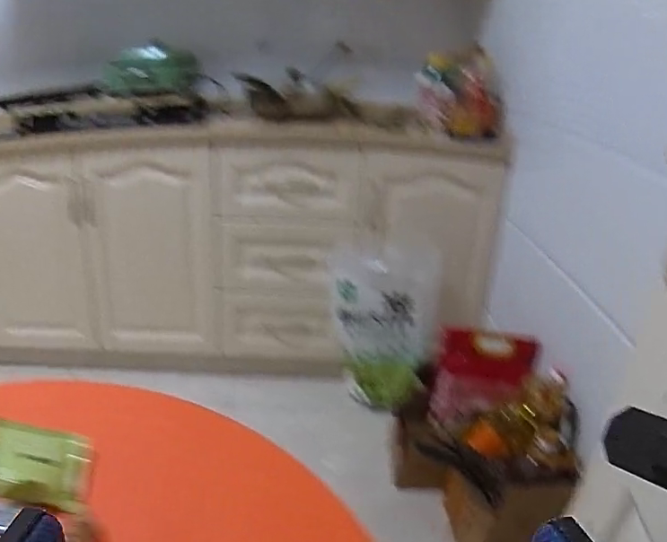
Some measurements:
The camera is separated from pixel x=125, y=360 by 6 feet.
Relative to the camera, pixel x=415, y=129 sits at a depth of 5 feet.
The distance between the lens and pixel x=309, y=323 is 6 feet.
Pixel x=567, y=360 lies at roughly 4 feet from the camera.
